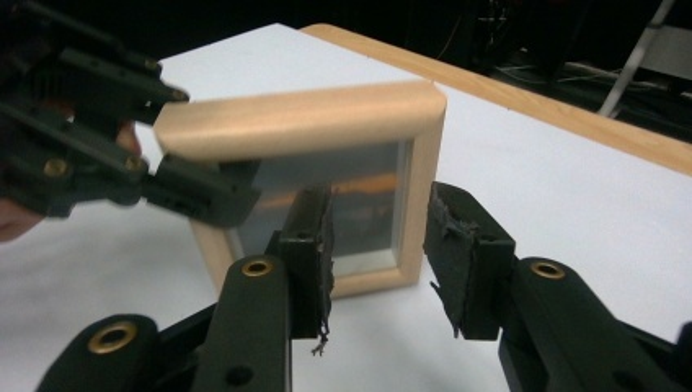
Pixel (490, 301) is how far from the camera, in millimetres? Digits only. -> 77
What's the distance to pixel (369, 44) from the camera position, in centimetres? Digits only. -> 56.0
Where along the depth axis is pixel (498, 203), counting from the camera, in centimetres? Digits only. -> 27.5
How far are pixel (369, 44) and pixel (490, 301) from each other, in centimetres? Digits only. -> 55.0
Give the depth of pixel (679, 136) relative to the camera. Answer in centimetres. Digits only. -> 137.0
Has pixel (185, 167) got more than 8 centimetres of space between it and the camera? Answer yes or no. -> Yes.
